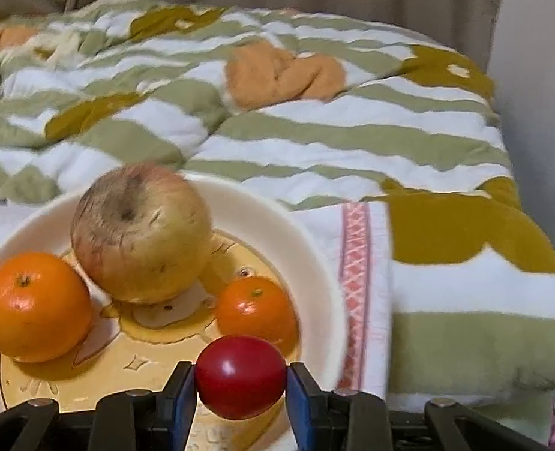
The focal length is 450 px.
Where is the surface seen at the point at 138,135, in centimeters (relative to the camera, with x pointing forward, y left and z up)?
(61.3, 19.7, 13.2)

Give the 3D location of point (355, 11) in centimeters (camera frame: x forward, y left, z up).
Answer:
(122.7, -24.3, 64.7)

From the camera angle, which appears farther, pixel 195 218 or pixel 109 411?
pixel 195 218

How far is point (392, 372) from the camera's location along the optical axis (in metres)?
0.371

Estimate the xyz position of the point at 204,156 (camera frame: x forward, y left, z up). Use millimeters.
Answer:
(668, 108, 106)

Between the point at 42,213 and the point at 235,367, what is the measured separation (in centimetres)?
17.9

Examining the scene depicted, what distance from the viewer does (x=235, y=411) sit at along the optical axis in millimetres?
131

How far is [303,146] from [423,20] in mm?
842

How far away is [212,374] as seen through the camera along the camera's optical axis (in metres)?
0.132

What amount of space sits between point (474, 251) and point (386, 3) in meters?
1.074

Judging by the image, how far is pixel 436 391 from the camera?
363 mm

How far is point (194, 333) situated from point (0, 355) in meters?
0.110

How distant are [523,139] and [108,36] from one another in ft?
3.259

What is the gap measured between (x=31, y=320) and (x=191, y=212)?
0.092 meters

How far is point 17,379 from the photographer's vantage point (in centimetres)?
19.5

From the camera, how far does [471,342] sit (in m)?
0.357

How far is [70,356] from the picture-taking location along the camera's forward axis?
209mm

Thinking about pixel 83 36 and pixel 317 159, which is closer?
pixel 317 159

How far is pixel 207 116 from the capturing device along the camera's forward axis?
0.702m

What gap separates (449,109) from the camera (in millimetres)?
733

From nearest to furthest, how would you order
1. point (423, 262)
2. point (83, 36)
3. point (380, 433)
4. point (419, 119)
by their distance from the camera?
point (380, 433) < point (423, 262) < point (419, 119) < point (83, 36)

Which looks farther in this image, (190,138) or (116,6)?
(116,6)

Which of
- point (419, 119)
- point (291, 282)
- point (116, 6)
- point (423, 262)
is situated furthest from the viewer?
point (116, 6)
